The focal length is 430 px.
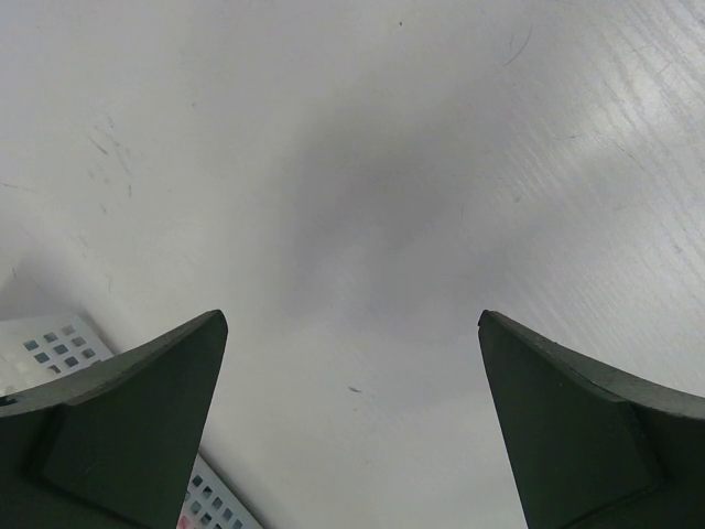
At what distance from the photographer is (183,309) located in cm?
27.5

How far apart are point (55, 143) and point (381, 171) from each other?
0.712 ft

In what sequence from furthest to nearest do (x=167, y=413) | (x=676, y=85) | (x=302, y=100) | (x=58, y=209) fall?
(x=58, y=209) → (x=302, y=100) → (x=676, y=85) → (x=167, y=413)

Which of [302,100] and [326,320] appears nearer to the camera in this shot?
[302,100]

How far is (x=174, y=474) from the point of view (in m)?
0.110

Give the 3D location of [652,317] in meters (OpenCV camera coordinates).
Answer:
(0.119, 0.019, 0.171)

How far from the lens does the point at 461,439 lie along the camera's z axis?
0.745 feet

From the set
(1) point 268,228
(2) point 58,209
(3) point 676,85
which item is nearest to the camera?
(3) point 676,85

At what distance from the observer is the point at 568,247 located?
174mm

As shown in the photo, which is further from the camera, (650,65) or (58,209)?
(58,209)

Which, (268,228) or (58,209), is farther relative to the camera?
(58,209)

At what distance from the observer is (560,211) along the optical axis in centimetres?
17.0

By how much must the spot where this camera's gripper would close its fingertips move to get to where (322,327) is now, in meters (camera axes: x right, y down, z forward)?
(-0.016, 0.014, 0.087)

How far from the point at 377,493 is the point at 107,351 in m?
0.212

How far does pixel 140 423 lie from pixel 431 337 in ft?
0.481

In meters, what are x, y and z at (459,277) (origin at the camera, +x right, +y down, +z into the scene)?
(0.048, 0.003, 0.196)

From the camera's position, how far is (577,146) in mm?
160

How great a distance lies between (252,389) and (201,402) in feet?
0.507

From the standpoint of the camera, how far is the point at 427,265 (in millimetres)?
200

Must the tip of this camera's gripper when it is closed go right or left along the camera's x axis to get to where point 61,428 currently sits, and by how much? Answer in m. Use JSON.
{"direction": "left", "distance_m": 0.045}

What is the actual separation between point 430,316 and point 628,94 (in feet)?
0.389

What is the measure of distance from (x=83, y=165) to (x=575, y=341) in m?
0.292

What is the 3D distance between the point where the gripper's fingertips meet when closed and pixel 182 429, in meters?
0.062

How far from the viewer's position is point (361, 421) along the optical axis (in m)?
0.250

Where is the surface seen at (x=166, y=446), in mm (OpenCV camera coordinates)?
(-46, 43, 105)

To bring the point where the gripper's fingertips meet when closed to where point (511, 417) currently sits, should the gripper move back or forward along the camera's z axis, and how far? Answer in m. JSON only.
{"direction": "back", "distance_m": 0.029}

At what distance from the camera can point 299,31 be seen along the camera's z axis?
18.6cm
